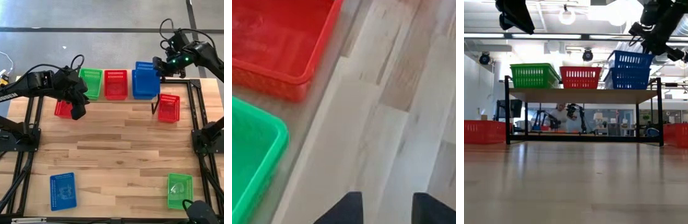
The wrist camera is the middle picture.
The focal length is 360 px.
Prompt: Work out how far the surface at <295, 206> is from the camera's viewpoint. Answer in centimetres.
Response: 37.1

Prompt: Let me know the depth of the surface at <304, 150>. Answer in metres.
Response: 0.396

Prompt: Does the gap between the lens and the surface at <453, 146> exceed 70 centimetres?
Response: No.

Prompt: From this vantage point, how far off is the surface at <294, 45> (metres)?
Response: 0.280

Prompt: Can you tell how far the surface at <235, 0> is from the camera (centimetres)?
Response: 29.9

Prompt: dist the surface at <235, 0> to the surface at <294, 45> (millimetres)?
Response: 65

